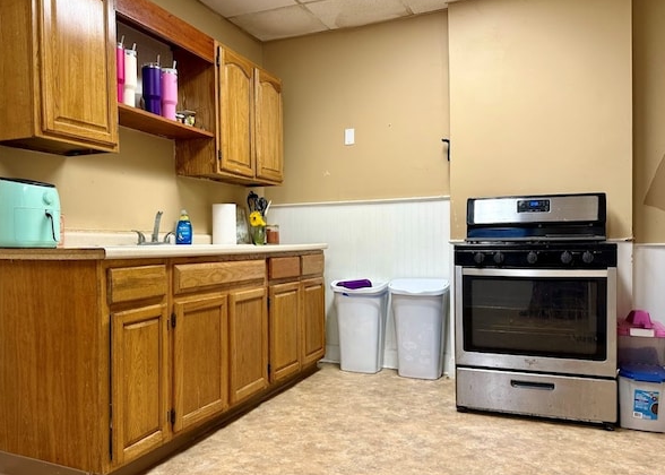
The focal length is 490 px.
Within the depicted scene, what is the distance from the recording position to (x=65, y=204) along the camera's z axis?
2.31 metres

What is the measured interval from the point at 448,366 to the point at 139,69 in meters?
2.74

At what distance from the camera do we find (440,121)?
3553 millimetres

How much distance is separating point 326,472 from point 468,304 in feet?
4.00

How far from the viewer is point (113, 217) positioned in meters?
2.58

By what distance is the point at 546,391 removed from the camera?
2.56 m

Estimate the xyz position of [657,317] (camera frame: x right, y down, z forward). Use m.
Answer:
(1.96, 0.48, 3.01)

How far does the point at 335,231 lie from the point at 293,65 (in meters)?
1.39

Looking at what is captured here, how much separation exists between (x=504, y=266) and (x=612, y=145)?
1108 mm

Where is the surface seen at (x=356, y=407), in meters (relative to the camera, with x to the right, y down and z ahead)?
(0.14, 0.96, 2.77)

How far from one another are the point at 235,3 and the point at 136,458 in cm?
282

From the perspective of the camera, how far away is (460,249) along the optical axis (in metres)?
2.76

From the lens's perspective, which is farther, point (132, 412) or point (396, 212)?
point (396, 212)

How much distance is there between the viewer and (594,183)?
10.0ft

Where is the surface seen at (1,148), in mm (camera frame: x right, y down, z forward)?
(-1403, -377, 2055)

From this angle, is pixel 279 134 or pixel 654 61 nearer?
pixel 654 61

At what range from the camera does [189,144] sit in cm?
305

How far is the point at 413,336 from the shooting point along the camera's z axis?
11.0 feet

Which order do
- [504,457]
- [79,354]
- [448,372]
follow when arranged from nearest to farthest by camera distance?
[79,354]
[504,457]
[448,372]

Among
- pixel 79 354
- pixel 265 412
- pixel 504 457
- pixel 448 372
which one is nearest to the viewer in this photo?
pixel 79 354

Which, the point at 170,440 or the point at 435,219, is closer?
the point at 170,440

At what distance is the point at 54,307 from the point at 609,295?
2511 mm

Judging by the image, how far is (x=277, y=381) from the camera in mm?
2910
